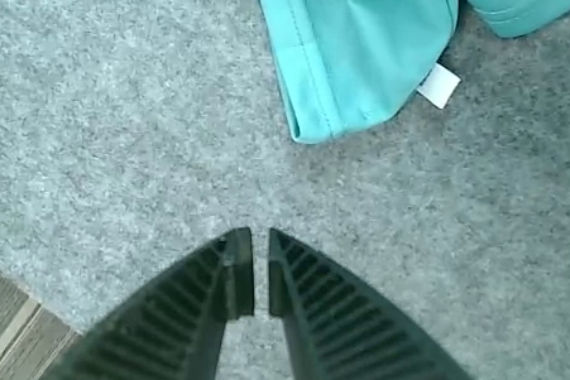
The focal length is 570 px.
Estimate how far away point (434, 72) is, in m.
0.221
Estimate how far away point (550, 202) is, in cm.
23.5
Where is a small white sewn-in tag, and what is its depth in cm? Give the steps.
Location: (439, 86)
Edges: (429, 100), (448, 70)
Size in the image = √((448 - 429)² + (100 - 70)²) = 36 px
Real size ≈ 1.3 cm
Depth = focal length × real size / size in the image = 570 × 1.3 / 36 = 20.6 cm
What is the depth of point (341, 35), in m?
0.229
